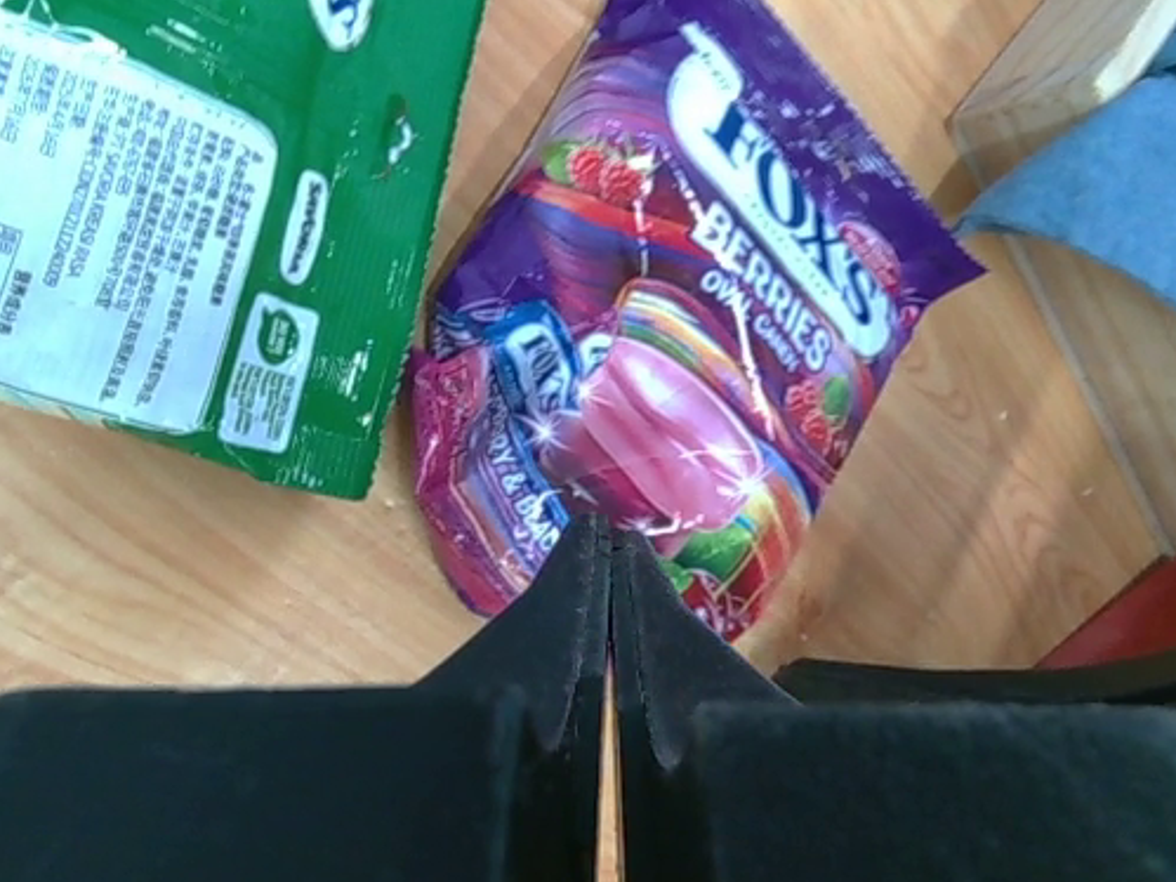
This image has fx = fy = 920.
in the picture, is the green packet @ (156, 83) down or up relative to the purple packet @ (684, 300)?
up
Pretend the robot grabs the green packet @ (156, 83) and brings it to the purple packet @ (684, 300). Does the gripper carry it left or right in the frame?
right
